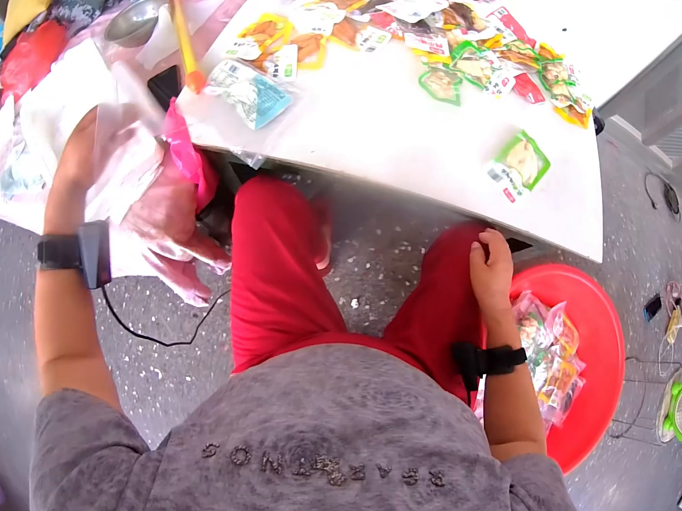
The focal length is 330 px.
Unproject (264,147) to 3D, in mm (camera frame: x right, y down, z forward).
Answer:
(-110, -157, 443)

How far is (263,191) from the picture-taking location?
47.3cm

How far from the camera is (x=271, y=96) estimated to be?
451 mm

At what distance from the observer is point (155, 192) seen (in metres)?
0.485

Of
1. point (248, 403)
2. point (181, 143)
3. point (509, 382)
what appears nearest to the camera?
point (248, 403)

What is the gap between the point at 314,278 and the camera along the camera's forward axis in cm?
49.2

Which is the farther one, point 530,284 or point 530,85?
point 530,284

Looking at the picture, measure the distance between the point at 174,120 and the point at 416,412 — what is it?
53.3cm

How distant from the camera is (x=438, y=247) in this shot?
0.517 metres

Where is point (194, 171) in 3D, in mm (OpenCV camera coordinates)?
(-234, -137, 472)

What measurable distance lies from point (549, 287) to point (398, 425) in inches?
36.57

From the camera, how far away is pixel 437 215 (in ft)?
3.038

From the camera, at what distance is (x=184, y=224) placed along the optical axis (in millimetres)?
547

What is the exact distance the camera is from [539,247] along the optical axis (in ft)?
1.875

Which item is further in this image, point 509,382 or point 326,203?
point 326,203

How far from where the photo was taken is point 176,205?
0.521 m

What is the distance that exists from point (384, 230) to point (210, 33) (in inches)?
27.31

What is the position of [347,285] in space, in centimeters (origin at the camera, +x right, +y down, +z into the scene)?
(1.8, 8.1, 88.8)

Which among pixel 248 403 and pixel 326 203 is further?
pixel 326 203

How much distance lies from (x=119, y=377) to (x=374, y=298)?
0.843 m

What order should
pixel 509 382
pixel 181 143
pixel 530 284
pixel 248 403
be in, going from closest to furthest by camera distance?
1. pixel 248 403
2. pixel 509 382
3. pixel 181 143
4. pixel 530 284

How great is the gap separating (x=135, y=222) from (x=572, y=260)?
1264mm

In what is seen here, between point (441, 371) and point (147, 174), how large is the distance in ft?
1.859
